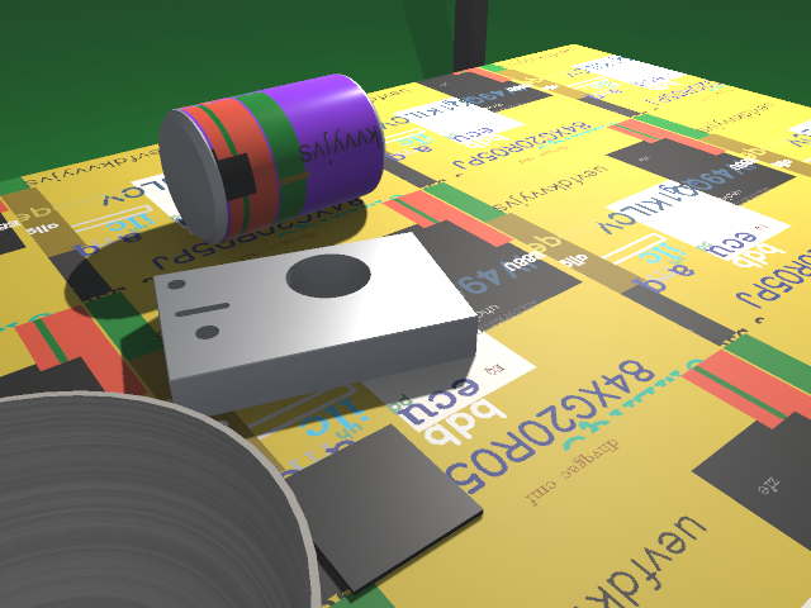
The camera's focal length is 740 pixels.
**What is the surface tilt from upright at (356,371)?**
0 deg

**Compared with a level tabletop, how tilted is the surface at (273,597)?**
65 deg

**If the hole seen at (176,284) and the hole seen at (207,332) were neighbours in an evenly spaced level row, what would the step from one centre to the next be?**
1.7 in

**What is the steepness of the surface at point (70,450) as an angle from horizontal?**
79 deg

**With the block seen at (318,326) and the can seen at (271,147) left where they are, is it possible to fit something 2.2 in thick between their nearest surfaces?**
No

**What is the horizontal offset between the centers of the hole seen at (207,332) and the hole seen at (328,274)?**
2.6 in

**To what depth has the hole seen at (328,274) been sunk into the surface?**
0.7 in

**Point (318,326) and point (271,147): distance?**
4.8 in

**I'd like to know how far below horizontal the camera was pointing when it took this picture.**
34 deg

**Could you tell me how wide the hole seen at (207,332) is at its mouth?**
0.4 in

